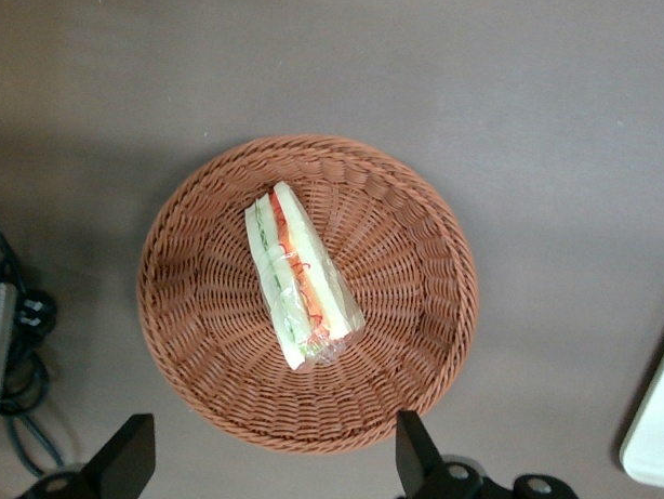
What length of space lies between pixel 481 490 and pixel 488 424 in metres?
0.398

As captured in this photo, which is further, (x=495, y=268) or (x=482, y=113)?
(x=495, y=268)

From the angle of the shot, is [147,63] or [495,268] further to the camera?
[495,268]

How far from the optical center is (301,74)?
0.366 metres

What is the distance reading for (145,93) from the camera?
37.3 centimetres

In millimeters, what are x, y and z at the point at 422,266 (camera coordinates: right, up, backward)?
(85, -16, -395)

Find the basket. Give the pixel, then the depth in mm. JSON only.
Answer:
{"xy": [194, 313], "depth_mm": 408}

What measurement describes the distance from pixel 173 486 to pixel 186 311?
0.756 ft

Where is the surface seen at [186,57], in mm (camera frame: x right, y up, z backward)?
(-127, 167, -366)

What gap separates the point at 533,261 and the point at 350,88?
0.780 ft

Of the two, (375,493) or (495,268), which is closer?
(495,268)

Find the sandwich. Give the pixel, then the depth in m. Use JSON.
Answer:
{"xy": [299, 276], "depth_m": 0.315}

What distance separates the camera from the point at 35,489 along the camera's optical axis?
96 millimetres

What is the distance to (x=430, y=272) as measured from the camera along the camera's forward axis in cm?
38.6

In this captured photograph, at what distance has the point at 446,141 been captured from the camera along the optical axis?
1.238 ft

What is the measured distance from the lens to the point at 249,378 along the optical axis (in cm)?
42.8

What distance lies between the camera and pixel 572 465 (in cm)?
45.8

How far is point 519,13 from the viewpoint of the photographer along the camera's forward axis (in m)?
0.351

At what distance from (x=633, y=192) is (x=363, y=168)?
10.23 inches
